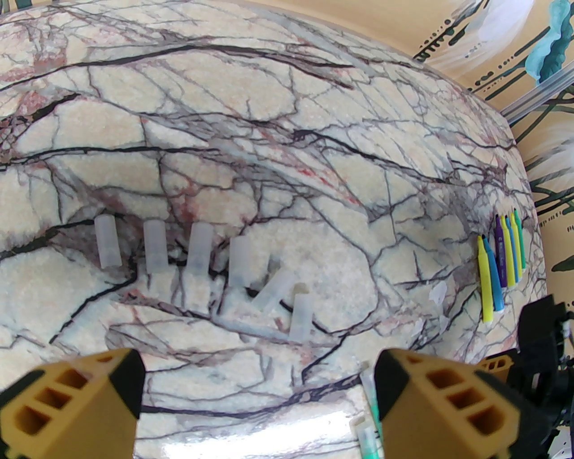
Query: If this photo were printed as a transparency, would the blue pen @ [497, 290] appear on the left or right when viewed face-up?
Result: right
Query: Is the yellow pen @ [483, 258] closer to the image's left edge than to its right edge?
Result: no
